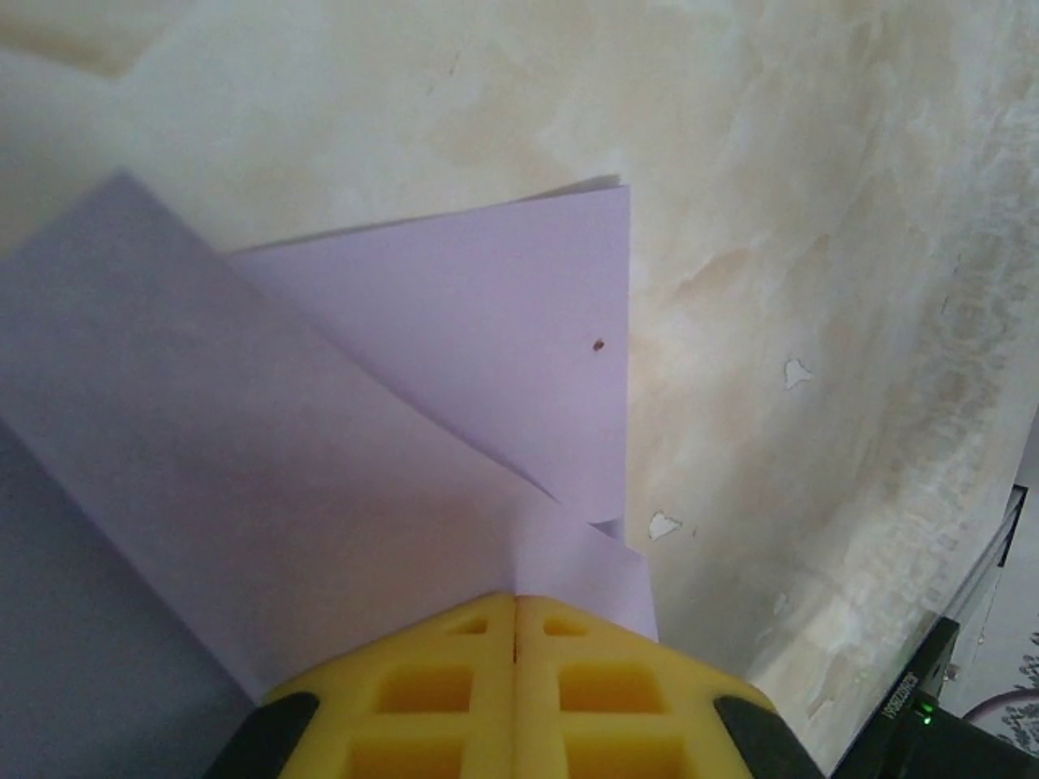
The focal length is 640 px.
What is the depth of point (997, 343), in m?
0.296
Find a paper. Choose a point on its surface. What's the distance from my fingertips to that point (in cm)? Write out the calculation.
Where the fingertips would meet: at (514, 628), depth: about 9.4 cm
Paper: at (301, 515), depth: about 6.5 cm
Ahead = object depth - fingertip depth = 6.5 - 9.4 = -2.9 cm
Right of the fingertips: about -2.2 cm
Down from the fingertips: about -2.2 cm
Straight-line distance = sqrt(ahead^2 + right^2 + down^2) = sqrt((-2.9)^2 + (-2.2)^2 + (-2.2)^2) = 4.3 cm
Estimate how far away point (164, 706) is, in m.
0.061
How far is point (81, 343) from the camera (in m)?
0.048
